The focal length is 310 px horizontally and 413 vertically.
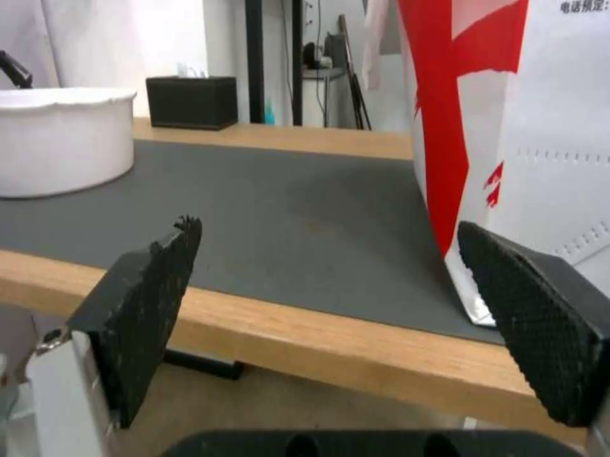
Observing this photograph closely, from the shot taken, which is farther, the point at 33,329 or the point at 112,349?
the point at 33,329

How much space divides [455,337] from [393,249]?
0.107 meters

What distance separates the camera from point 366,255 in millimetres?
328

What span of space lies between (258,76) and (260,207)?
704mm

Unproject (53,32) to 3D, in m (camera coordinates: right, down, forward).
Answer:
(-0.807, -0.463, 0.982)

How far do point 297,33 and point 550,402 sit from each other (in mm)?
1565

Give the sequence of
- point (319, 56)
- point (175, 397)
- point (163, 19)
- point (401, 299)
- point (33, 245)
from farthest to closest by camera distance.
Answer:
1. point (319, 56)
2. point (175, 397)
3. point (163, 19)
4. point (33, 245)
5. point (401, 299)

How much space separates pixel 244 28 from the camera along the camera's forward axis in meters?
1.092

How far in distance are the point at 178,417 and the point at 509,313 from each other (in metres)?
1.252

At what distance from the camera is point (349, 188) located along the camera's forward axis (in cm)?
47.1

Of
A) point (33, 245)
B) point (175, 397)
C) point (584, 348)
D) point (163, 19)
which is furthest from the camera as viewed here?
point (175, 397)

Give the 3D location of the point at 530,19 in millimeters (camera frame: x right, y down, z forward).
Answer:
(137, -95, 189)

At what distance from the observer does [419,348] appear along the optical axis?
0.772 feet

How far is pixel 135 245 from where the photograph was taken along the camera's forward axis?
0.341 metres

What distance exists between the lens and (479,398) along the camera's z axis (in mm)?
219

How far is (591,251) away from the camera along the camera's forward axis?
0.690ft

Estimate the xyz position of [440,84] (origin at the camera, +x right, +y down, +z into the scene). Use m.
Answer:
(0.102, -0.082, 0.238)

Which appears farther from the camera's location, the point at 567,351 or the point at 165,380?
the point at 165,380

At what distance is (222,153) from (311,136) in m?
0.225

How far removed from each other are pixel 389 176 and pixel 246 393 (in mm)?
941

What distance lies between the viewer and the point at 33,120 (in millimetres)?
383

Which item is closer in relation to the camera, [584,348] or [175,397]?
[584,348]

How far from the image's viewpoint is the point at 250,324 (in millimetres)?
256
